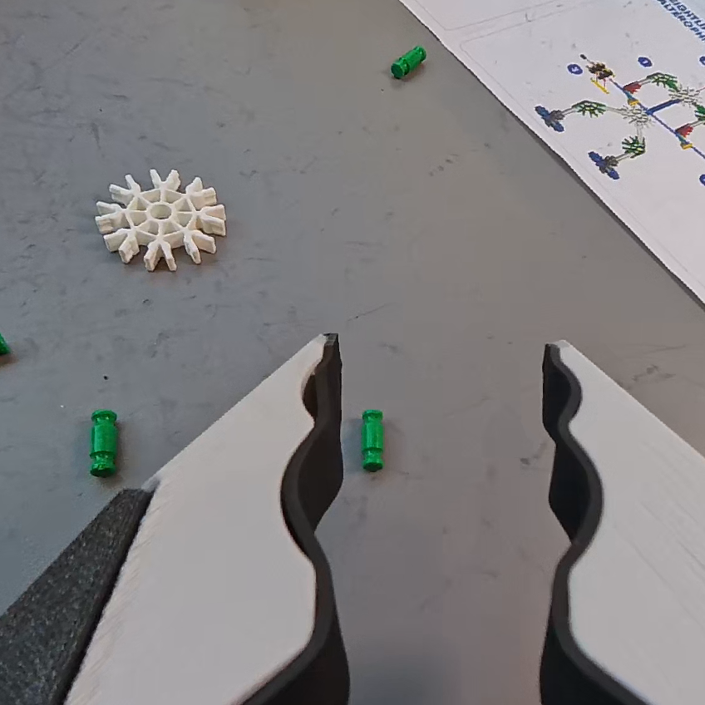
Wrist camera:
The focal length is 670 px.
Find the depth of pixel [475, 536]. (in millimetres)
The depth is 179 millimetres.
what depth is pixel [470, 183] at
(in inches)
Roughly 10.1 inches.
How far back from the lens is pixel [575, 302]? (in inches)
About 9.0 inches from the camera.
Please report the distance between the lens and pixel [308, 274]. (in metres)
Roughly 0.226 metres.
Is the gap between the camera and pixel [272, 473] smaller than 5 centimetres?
no
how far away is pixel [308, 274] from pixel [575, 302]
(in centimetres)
Looks like 9.2 centimetres.
